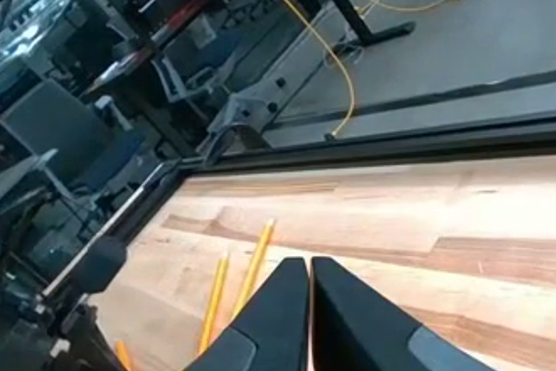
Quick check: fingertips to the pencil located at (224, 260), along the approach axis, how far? 37.1 cm
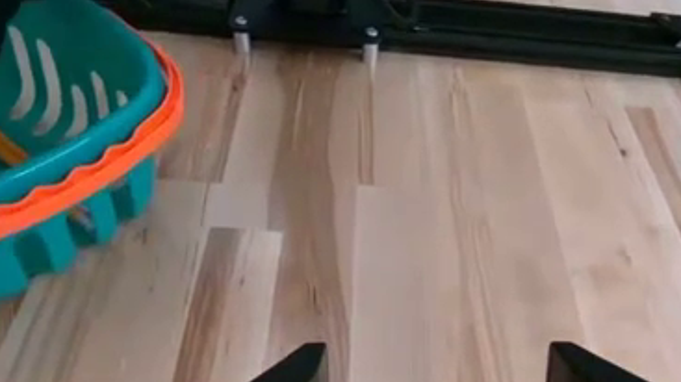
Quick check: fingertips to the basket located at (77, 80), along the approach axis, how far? 27.6 cm
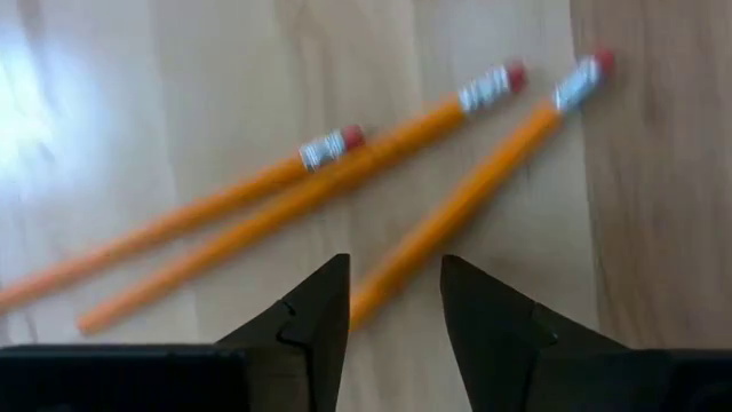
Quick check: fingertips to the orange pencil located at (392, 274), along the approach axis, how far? 0.9 cm
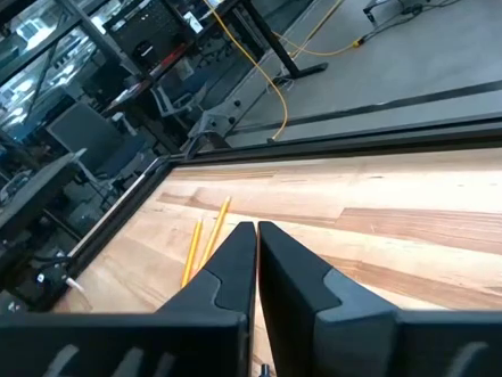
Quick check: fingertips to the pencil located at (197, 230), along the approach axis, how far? 35.6 cm
